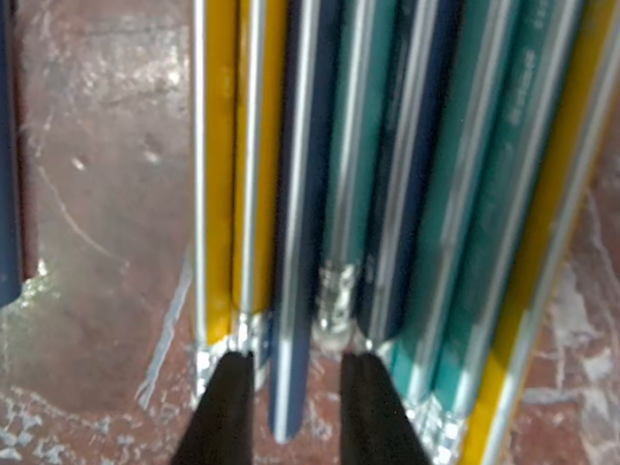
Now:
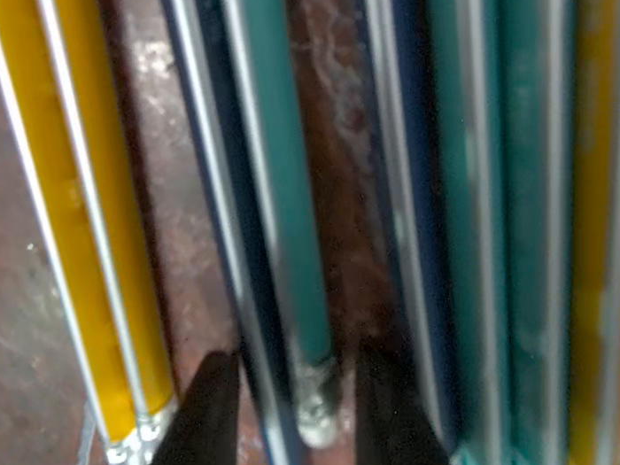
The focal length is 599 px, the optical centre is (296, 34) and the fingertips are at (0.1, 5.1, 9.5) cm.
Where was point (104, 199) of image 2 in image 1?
[258, 91]
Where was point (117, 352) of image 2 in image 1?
[230, 251]
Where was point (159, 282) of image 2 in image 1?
[276, 185]
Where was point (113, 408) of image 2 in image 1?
[214, 310]
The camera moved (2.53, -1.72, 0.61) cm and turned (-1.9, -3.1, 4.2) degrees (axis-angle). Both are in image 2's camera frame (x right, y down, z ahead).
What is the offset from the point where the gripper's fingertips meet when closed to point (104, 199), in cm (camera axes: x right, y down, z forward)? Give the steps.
In image 1: (258, 91)
Lens distortion: small
Without the rotation = (258, 91) rotated by (1.9, 3.1, -4.2) degrees = (294, 72)
Disparity in x = 294 − 104 = 190 px
Pixels from centre = 294 − 296 = -2 px
Depth = (focal length × move right − pixels from centre × move ahead) / disparity = (599 × 2.53 − (-2) × 0.61) / 190 = (1515.47 − (-1.22)) / 190 = 1516.69 / 190 = 8.0 cm
Right of the camera = (x − centre x) × depth / focal length = (104 − 296) × 8.0 / 599 = -2.6 cm
Down from the camera = (y − centre y) × depth / focal length = (199 − 34) × 8.0 / 599 = 2.2 cm
From the fingertips = (right, down, depth) − fingertips = (-2.6, 2.2, 8.0) − (0.1, 5.1, 9.5) = (-2.7, -2.9, -1.5) cm
Would the fingertips close on that exact spot? no
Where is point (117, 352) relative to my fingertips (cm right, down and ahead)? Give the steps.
In image 1: (230, 251)
Lens distortion: small
Without the rotation = (230, 251) rotated by (1.9, 3.1, -4.2) degrees = (278, 231)
Disparity in x = 278 − 117 = 161 px
Pixels from centre = 278 − 296 = -18 px
Depth = (focal length × move right − pixels from centre × move ahead) / disparity = (599 × 2.53 − (-18) × 0.61) / 161 = (1515.47 − (-10.98)) / 161 = 1526.45 / 161 = 9.5 cm
Right of the camera ≈ -2.8 cm
Down from the camera ≈ 4.7 cm
From the fingertips = (right, down, depth) − fingertips = (-2.8, 4.7, 9.5) − (0.1, 5.1, 9.5) = (-2.9, -0.4, 0.0) cm
Would the fingertips close on that exact spot? maybe
